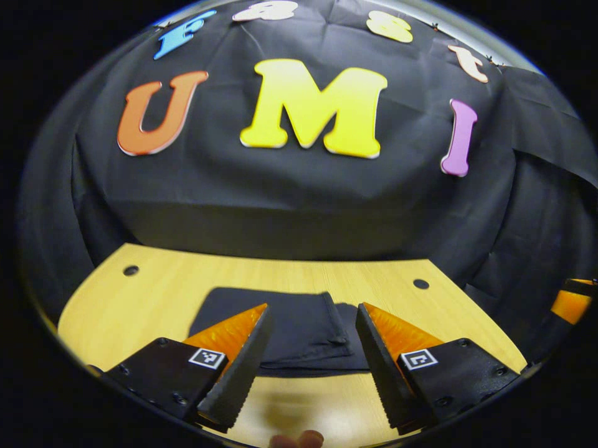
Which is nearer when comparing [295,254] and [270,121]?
[270,121]

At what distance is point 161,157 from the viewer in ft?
1.343

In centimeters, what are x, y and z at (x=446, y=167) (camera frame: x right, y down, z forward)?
(39.7, -18.0, 41.4)

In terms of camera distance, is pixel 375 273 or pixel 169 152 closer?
pixel 169 152

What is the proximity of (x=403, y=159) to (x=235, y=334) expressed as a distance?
519mm

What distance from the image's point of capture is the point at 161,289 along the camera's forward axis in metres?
0.372

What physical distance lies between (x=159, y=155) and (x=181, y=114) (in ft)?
0.437

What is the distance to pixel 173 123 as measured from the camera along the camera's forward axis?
14.91 inches

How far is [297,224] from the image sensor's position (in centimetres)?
51.3

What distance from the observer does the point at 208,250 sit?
1.742 feet

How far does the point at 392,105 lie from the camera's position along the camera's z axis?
15.15 inches

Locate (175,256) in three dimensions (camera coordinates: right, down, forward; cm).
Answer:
(-37.3, 10.7, 51.1)

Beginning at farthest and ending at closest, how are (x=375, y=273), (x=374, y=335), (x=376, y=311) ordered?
(x=375, y=273) → (x=376, y=311) → (x=374, y=335)

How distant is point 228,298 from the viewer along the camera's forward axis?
0.385m

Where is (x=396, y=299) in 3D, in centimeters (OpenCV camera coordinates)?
(24.1, 21.8, 42.5)

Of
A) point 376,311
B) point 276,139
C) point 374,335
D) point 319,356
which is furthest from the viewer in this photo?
point 276,139

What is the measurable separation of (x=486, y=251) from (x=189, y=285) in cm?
89.7

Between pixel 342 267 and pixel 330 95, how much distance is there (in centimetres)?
52.7

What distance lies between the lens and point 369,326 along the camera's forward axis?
0.105 meters

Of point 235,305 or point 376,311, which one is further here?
point 235,305

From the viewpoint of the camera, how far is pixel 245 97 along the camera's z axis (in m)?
0.375

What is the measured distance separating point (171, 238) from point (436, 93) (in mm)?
908

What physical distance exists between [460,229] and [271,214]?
0.572 m
